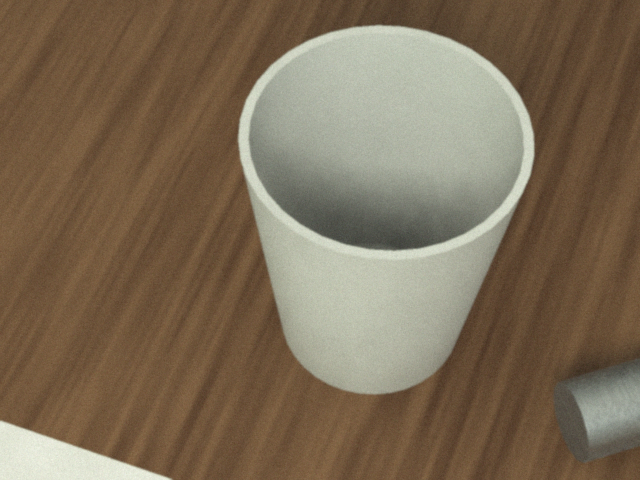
> Work out how far the cup near x=381, y=181 is from the camera's viewpoint. [meters] Answer in a sentence.
It's 0.574 m away.
> Depth-wise, which is further back, the point at x=371, y=286 or the point at x=528, y=102? Answer in a sentence.
The point at x=528, y=102, it's more distant.
> What's the z-distance of the point at x=357, y=137 from the camera, in meters? Tell me briefly.
0.558 m, roughly.
> 1 m: is the point at x=9, y=277 farther than that from the camera? (yes/no)
No
> how far between the point at x=9, y=277 and the cup near x=381, y=181
[meters] Tell me briefly.
Straight line: 0.134 m.
> How far does the point at x=371, y=286 sit from the point at x=344, y=294, in meters? Tell me briefly.
About 0.012 m.
> Tell me how far into the scene the point at x=483, y=147 sits, measured from the camera. [meters] Tell me briefly.
Maybe 0.535 m.
> Checking: how far is the point at x=293, y=99 from my camera right now, in meters? Answer in a sentence.
I'd say 0.530 m.
